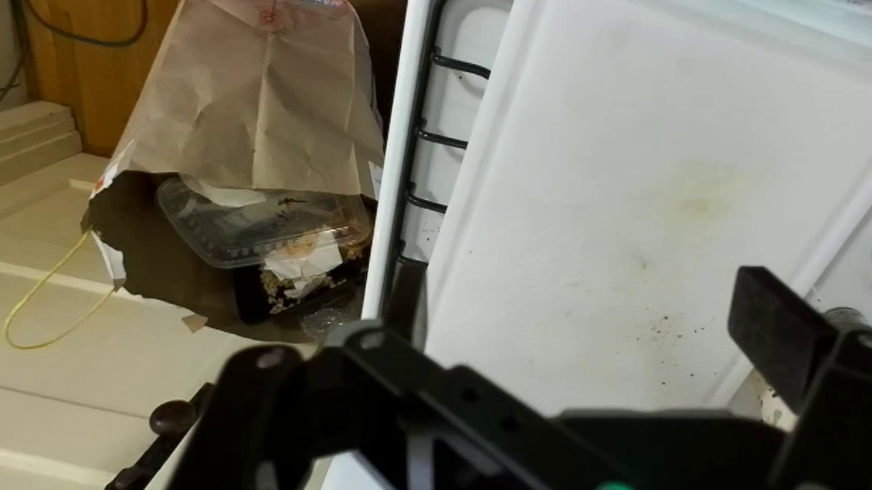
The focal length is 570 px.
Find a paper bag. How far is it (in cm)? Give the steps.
Pixel: (255, 117)
Endpoints: (137, 101), (342, 194)
Span in pixels = √((342 - 137)² + (194 - 101)²) = 225 px
Physical span ≈ 23.2 cm
Distance from the camera = focal length × physical span / span in pixels = 570 × 23.2 / 225 = 58.8 cm
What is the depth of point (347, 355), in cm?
11.2
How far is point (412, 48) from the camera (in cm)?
43.3
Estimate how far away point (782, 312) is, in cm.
13.3
